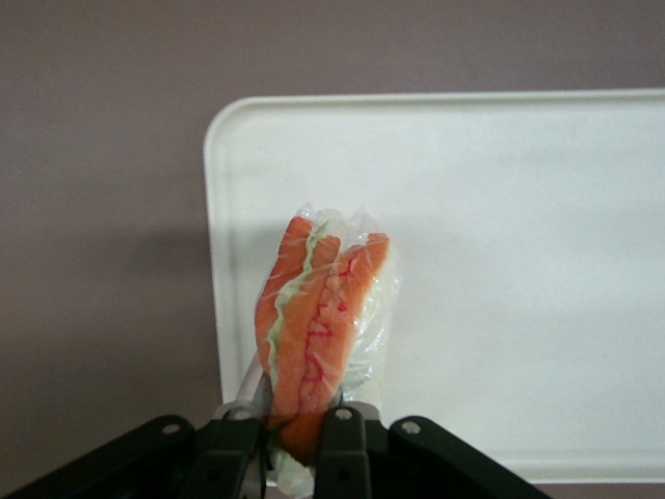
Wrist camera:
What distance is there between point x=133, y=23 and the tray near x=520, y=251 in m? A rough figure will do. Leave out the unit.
0.29
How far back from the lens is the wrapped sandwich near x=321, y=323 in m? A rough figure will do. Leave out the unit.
0.14
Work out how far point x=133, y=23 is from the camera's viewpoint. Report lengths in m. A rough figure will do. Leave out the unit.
0.25
